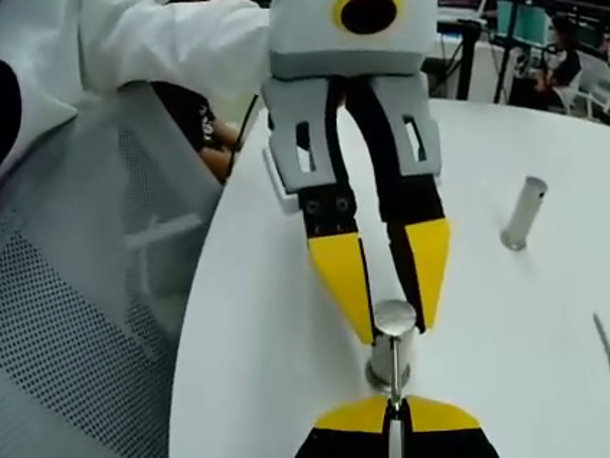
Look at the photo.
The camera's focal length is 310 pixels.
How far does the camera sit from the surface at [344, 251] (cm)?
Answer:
Around 11.9 cm
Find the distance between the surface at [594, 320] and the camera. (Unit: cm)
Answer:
Around 14.7 cm
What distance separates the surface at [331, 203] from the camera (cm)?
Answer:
Around 12.5 cm
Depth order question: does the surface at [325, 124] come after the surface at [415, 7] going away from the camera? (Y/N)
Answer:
Y
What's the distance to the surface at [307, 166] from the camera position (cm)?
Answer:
Around 13.0 cm
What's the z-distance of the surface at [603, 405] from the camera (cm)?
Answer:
Around 9.9 cm
